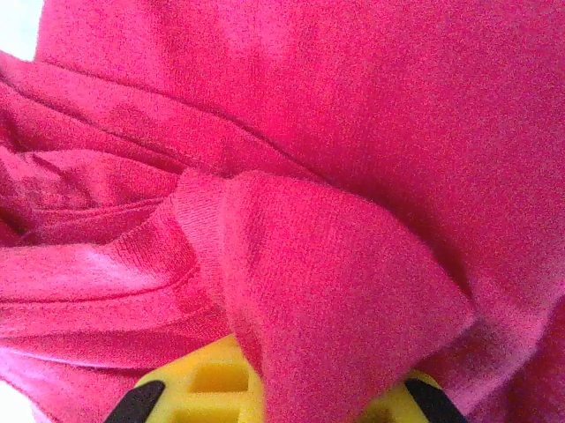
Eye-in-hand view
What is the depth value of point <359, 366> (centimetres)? That's 6.1 cm.
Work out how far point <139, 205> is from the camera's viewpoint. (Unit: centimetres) Roughly 11.3 cm from the viewpoint.
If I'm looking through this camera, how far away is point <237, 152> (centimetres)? Depth: 10.7 cm.
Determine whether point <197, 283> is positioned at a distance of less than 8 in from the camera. Yes.
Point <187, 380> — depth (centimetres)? The camera is 6.4 cm from point <187, 380>.
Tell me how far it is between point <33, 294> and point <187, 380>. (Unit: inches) I get 3.4 in.
